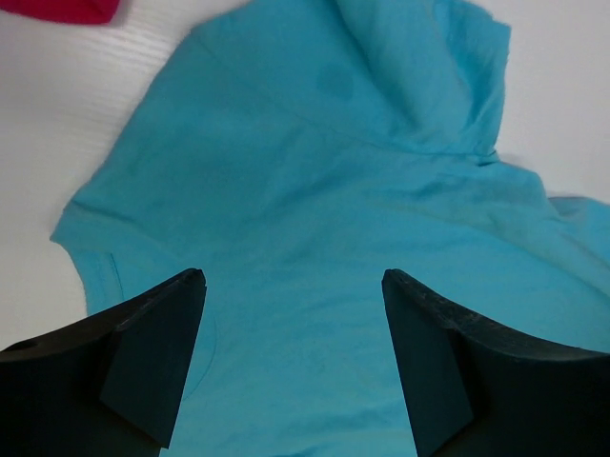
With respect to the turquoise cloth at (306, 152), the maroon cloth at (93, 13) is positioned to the left in the frame.
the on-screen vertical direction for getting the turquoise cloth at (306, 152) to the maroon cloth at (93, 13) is up
